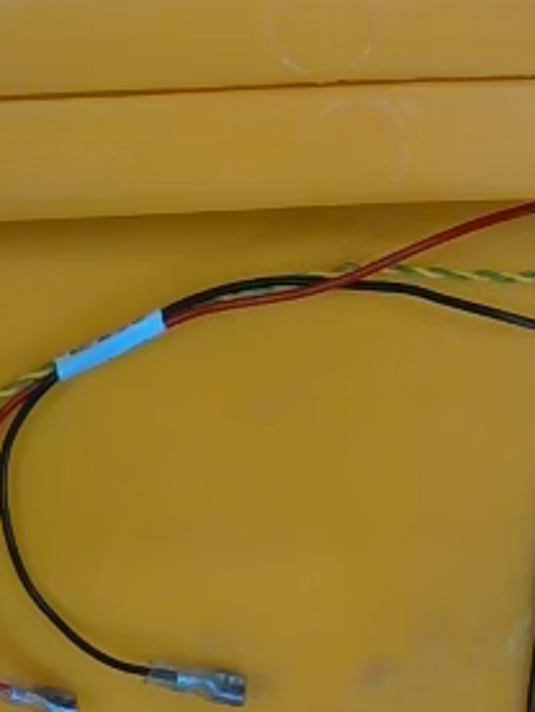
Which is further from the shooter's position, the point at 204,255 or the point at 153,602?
the point at 153,602

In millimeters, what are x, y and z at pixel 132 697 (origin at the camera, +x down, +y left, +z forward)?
(78, 31, 226)

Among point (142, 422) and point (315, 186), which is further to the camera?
point (142, 422)

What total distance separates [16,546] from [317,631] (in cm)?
6.9

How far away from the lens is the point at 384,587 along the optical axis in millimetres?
221

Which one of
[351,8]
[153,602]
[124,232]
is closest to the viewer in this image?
[351,8]

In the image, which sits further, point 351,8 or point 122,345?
point 122,345

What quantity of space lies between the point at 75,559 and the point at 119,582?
0.01m

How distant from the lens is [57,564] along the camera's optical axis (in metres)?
0.22

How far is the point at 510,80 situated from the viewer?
0.429 feet

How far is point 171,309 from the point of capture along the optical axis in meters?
0.20

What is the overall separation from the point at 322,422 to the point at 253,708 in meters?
0.07

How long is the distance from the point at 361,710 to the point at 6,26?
169 millimetres

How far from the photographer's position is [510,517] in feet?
0.71

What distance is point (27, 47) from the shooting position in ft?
0.42

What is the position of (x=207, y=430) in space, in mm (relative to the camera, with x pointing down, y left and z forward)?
(16, 12, 208)

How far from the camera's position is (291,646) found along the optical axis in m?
0.22

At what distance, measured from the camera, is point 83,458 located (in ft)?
0.69

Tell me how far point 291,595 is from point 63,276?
0.08 m

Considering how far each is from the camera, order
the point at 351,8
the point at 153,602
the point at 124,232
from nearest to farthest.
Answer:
the point at 351,8
the point at 124,232
the point at 153,602

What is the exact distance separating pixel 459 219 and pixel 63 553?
0.351 ft

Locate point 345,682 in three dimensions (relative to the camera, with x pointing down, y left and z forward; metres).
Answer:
(0.074, -0.018, 0.227)

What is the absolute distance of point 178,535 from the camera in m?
0.21
